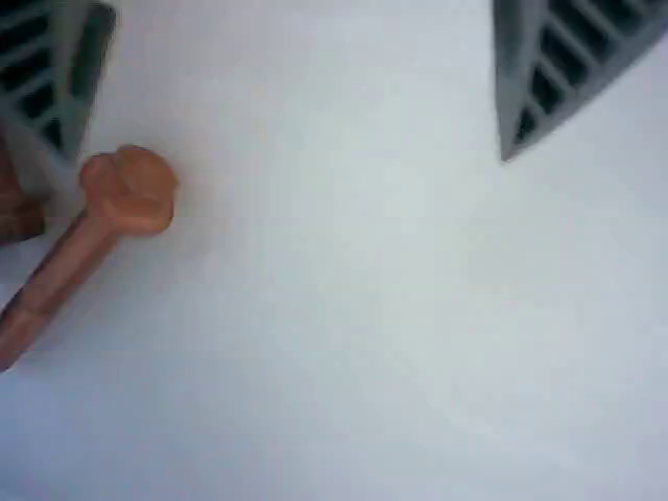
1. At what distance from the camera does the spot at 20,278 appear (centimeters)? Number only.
16.0
